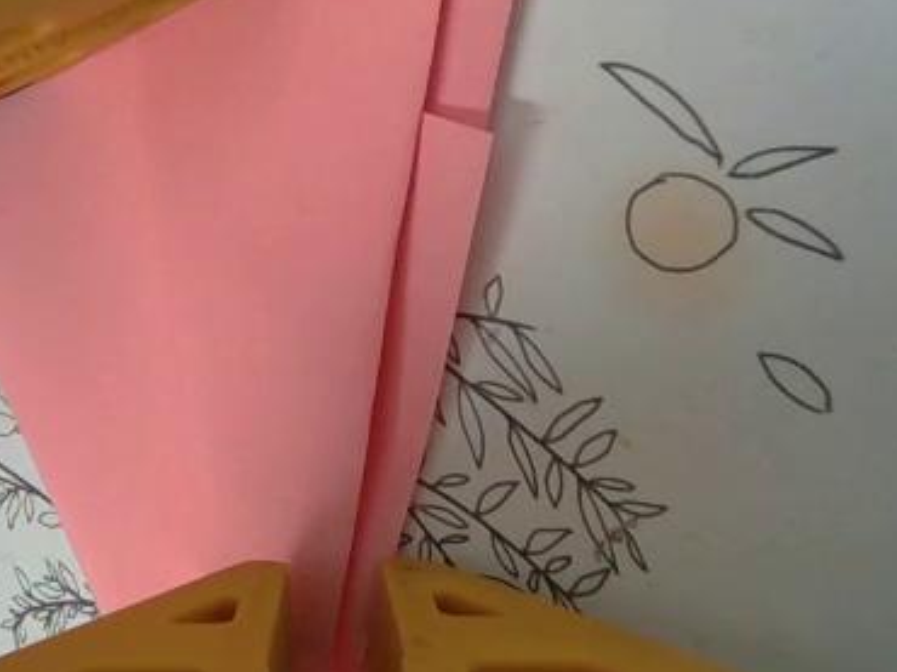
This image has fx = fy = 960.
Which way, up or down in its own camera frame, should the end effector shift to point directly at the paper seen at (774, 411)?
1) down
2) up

2) up

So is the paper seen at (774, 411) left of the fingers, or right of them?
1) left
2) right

2) right

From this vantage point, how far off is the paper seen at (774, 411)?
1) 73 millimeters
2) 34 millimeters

1) 73 millimeters

